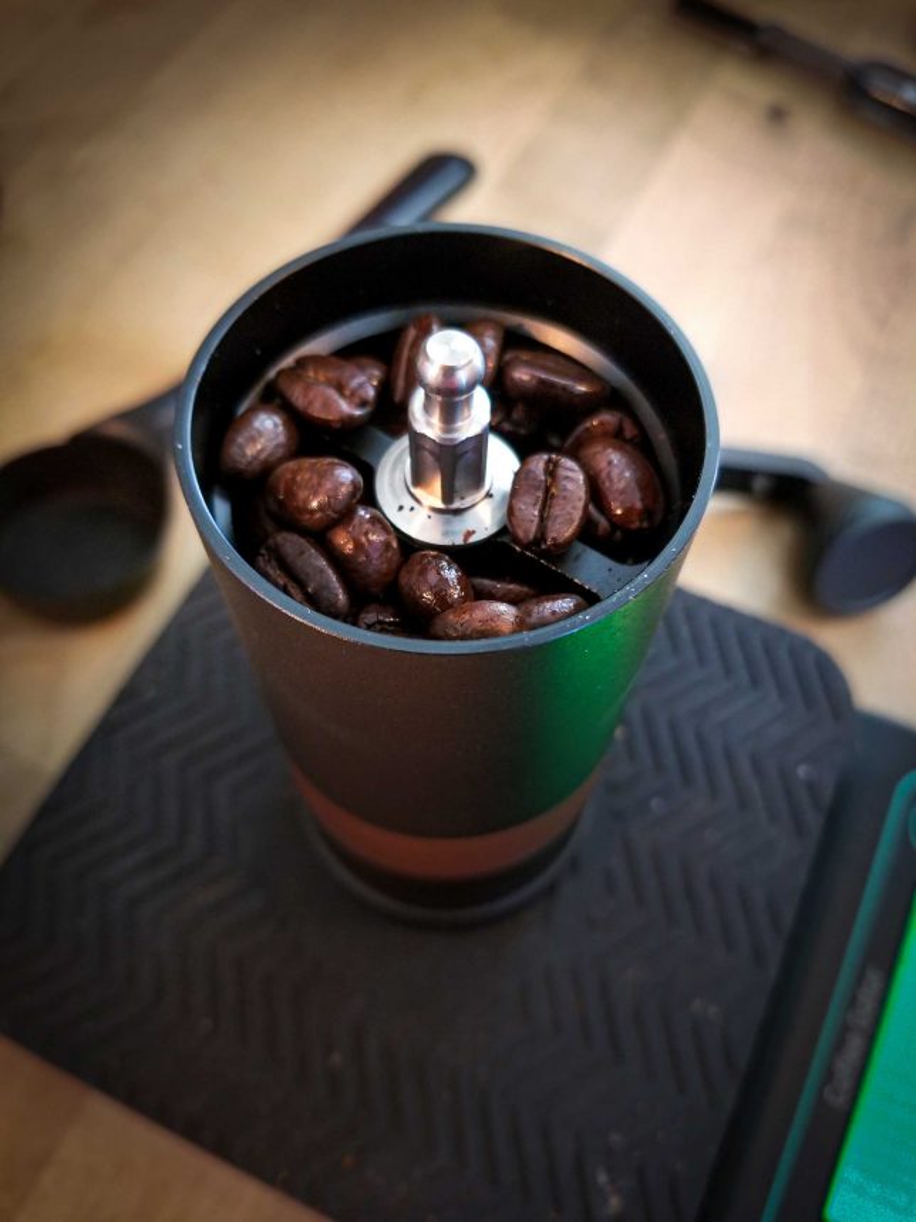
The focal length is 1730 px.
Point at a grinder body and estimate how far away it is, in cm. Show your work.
Position in the image: (450, 709)
Edges: (444, 902), (450, 231)
Apparent size = sqrt((450 - 444)**2 + (902 - 231)**2) = 671 px
Physical size ~ 7.5 cm
Distance = focal length * physical size / apparent size = 1730 * 7.5 / 671 = 19.3 cm
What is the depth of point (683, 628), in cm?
27.0
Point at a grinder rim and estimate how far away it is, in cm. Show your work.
Position in the image: (434, 645)
Edges: (174, 448), (716, 448)
Apparent size = 716 - 174 = 542 px
Physical size ~ 5.5 cm
Distance = focal length * physical size / apparent size = 1730 * 5.5 / 542 = 17.6 cm
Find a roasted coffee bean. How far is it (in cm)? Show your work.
Position in the image: (551, 380)
Edges: (502, 367), (606, 394)
Apparent size = sqrt((606 - 502)**2 + (394 - 367)**2) = 107 px
Physical size ~ 1.2 cm
Distance = focal length * physical size / apparent size = 1730 * 1.2 / 107 = 19.4 cm
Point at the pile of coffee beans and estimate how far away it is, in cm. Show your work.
Position in the image: (364, 549)
Edges: (232, 498), (659, 477)
Apparent size = sqrt((659 - 232)**2 + (498 - 477)**2) = 428 px
Physical size ~ 4.7 cm
Distance = focal length * physical size / apparent size = 1730 * 4.7 / 428 = 19.0 cm
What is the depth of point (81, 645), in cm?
26.9
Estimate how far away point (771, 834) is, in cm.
25.3
